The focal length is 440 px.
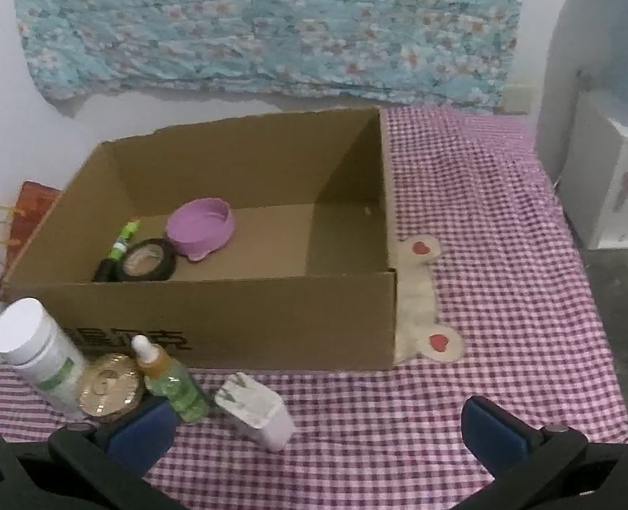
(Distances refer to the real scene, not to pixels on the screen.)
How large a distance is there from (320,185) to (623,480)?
0.425 metres

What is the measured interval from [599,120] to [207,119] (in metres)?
0.962

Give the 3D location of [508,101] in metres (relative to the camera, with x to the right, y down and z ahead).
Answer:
(0.473, -0.386, 0.997)

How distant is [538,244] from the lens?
40.4 centimetres

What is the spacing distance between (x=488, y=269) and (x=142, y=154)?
368 mm

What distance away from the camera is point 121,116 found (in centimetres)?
113.1

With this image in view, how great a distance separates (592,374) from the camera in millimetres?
297

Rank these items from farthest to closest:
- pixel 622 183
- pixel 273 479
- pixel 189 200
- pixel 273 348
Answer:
pixel 622 183 > pixel 189 200 > pixel 273 348 > pixel 273 479

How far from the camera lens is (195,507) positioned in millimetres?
265

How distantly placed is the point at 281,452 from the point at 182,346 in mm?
112

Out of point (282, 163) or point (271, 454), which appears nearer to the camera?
point (271, 454)

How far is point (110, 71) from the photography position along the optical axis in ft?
3.377

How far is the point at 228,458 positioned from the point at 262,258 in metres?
0.196

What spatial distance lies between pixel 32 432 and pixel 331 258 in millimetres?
318

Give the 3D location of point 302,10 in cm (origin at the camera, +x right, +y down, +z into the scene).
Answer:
(-2.8, -54.4, 90.1)

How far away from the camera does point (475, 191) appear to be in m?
0.469

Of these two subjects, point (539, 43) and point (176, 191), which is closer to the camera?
point (176, 191)

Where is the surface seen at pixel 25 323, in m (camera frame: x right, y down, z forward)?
(-0.204, 0.044, 0.270)

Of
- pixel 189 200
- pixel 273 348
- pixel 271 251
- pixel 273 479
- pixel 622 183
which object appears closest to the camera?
pixel 273 479

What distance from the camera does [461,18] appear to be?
873 mm

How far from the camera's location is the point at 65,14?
2.983ft

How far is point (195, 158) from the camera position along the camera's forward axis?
455 mm

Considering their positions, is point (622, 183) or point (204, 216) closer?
point (204, 216)
